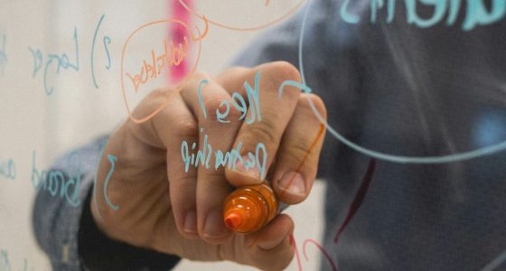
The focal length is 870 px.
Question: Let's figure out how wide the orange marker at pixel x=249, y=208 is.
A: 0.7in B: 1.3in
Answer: A

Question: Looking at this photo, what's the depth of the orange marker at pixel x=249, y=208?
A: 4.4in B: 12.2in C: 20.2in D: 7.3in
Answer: B

